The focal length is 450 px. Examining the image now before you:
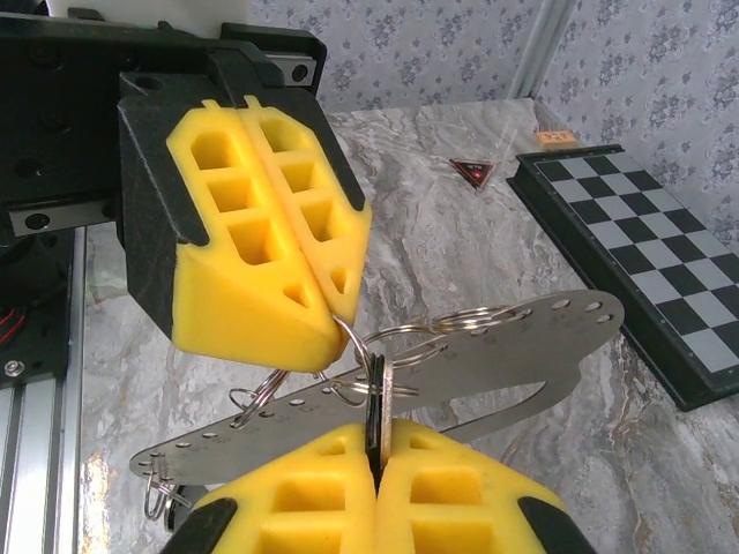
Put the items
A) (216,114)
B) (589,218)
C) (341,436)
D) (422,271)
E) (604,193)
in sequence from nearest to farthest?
(341,436) < (216,114) < (422,271) < (589,218) < (604,193)

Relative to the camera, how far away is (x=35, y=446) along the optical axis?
1.129 ft

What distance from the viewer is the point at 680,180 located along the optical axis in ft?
2.022

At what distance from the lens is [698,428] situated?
42.4 centimetres

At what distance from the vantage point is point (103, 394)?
1.232 ft

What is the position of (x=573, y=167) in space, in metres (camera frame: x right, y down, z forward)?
(0.273, -0.148, 0.606)

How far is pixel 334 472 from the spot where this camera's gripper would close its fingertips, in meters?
0.023

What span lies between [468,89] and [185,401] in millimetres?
708

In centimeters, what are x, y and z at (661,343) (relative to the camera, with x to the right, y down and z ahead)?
(29.0, 6.6, 44.6)

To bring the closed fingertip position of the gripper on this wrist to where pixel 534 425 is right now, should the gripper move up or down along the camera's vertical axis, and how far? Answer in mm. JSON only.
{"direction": "down", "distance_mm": 98}

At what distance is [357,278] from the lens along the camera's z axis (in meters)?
0.107

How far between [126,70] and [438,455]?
0.111 metres

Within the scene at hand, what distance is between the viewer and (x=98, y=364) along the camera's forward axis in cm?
39.2

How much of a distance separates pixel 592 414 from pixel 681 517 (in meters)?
0.099

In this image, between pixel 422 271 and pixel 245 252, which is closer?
pixel 245 252

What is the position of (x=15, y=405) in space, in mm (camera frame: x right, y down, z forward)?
(-289, 104, 362)

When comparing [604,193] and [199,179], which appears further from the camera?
[604,193]

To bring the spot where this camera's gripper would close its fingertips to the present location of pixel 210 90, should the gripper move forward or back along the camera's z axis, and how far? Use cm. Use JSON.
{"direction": "forward", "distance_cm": 1.8}

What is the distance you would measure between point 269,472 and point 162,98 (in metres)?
0.083

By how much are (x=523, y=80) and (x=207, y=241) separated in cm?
87.9

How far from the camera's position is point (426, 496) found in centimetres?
7.3

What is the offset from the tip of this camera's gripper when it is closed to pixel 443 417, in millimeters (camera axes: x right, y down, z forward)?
(63, 88, 304)

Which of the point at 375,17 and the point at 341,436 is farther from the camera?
the point at 375,17

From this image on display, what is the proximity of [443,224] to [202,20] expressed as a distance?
0.453 metres

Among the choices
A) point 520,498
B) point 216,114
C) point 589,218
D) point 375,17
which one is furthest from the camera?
point 375,17

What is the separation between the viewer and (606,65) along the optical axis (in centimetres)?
69.2

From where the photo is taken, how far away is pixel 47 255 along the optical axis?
40.9cm
